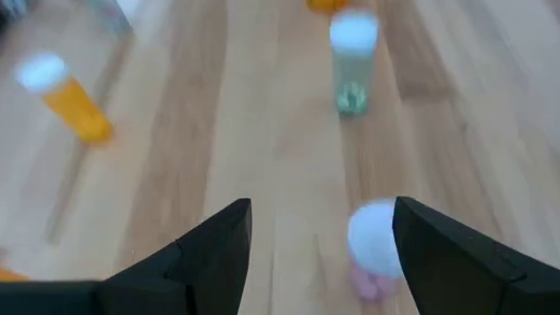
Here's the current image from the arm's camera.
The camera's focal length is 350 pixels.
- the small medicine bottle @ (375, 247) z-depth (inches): 4.9
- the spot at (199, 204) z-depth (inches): 8.5
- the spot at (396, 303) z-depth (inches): 6.7
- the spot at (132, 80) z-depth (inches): 11.5
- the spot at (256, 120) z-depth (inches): 9.7
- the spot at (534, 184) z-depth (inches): 7.5
